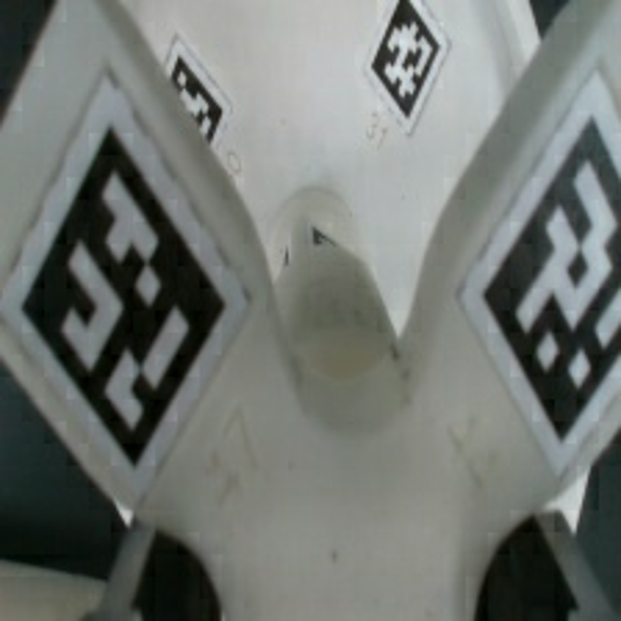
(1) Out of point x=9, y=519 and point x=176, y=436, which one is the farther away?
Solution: point x=9, y=519
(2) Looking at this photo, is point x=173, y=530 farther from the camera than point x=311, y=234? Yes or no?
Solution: no
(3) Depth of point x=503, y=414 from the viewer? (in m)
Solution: 0.066 metres
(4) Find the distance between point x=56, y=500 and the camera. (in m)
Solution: 0.206 metres
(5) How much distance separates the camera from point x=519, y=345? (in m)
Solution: 0.063 metres
